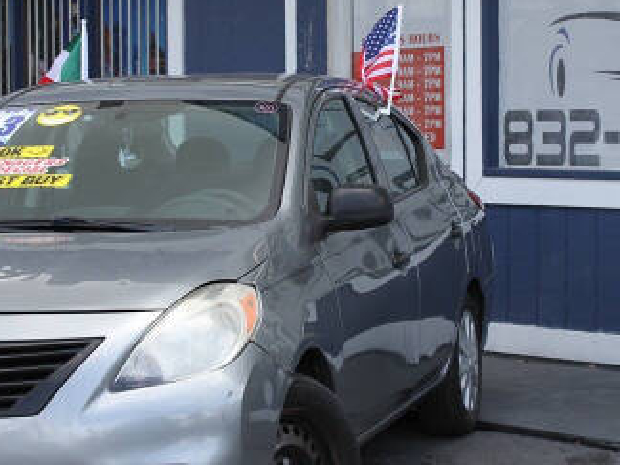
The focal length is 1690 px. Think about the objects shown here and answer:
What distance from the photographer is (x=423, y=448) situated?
309 inches

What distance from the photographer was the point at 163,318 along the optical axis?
5.18 metres

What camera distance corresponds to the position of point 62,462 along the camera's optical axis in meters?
4.95

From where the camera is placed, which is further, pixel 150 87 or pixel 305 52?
pixel 305 52

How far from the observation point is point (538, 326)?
1044 centimetres

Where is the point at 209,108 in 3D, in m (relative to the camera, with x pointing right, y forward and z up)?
(-0.39, 6.61, 0.49)

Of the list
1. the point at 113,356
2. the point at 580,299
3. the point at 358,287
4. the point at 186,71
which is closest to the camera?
the point at 113,356

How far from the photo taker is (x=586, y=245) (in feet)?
33.3

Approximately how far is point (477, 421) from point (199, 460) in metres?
3.53

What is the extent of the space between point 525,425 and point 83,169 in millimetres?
2999

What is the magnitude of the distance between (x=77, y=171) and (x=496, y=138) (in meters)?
4.92

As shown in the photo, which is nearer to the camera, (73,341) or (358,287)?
(73,341)

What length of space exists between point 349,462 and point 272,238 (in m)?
0.80

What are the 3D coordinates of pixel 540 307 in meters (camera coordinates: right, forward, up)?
(1.42, 10.43, -0.46)

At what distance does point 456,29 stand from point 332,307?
513cm

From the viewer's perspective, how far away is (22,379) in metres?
5.08

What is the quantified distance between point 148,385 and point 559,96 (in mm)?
5880

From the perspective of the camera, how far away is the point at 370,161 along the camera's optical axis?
709 cm

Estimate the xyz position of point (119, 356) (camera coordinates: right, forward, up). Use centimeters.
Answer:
(-57, 507, -37)

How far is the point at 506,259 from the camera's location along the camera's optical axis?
34.7 ft

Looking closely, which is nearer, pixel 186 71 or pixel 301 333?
pixel 301 333

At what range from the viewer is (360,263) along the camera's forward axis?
21.0 feet

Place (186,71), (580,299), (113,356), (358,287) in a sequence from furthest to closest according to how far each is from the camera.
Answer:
(186,71), (580,299), (358,287), (113,356)
